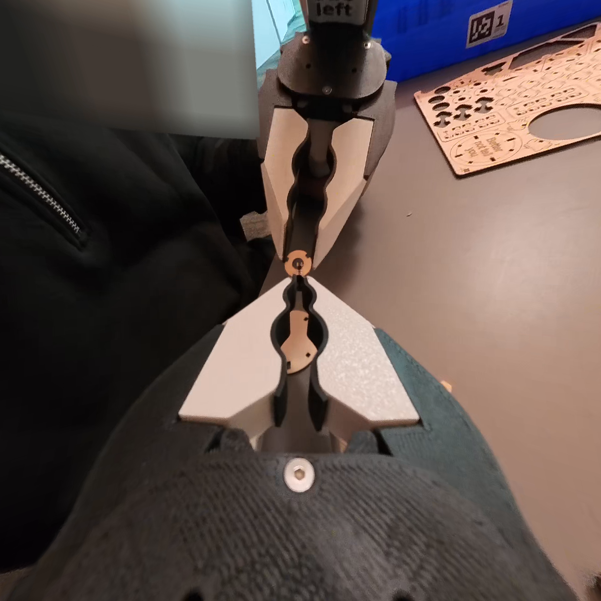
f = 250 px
Question: Could you tell me how far apart the spot at pixel (369, 220) and the spot at pixel (543, 326) really are? Use cm. Return JSON.
Answer: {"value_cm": 15.1}

Question: Say the depth of the spot at pixel (543, 326). Use cm. Return JSON.
Answer: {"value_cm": 14.3}

Question: The spot at pixel (369, 220) vs the spot at pixel (358, 33): is the first one farther from the camera? Return JSON.
Answer: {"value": true}

